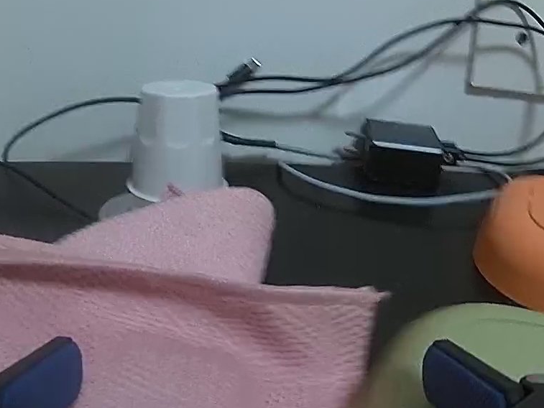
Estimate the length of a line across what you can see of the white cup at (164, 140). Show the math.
Real size: about 5.4 cm
Edges: (133, 143), (219, 136)
Size in pixels = sqrt((219 - 133)^2 + (143 - 136)^2) = 86 px
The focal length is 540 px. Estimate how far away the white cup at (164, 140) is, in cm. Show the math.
Depth = focal length * real size / size in pixels = 540 * 5.4 / 86 = 33.9 cm
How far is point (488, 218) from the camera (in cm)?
29.4
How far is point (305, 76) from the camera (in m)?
0.400
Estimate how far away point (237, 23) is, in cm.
38.0
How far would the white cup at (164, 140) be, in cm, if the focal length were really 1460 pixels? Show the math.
Depth = focal length * real size / size in pixels = 1460 * 5.4 / 86 = 91.7 cm
